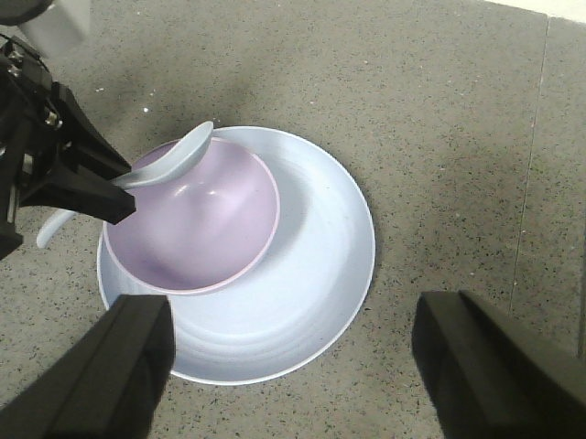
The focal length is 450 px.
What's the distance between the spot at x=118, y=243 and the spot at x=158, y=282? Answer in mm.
about 45 millimeters
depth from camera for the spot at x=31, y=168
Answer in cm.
about 24.9 centimeters
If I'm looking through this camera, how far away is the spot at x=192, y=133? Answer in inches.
about 12.4 inches
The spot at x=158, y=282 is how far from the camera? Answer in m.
about 0.332 meters
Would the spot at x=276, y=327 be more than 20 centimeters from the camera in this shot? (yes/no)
yes
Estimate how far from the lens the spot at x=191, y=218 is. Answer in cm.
about 39.4 centimeters
